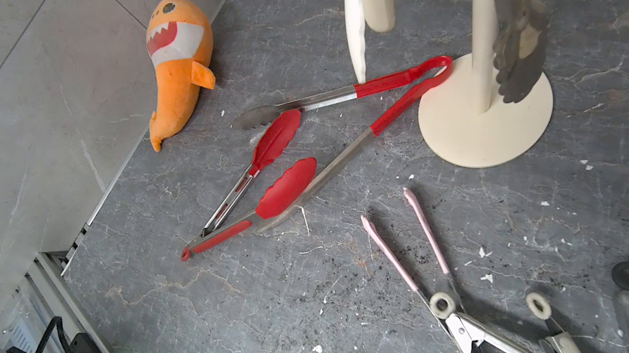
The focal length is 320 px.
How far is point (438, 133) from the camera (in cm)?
37.8
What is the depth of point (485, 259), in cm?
33.0
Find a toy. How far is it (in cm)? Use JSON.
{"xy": [179, 34], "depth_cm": 49.4}
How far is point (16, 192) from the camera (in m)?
0.548
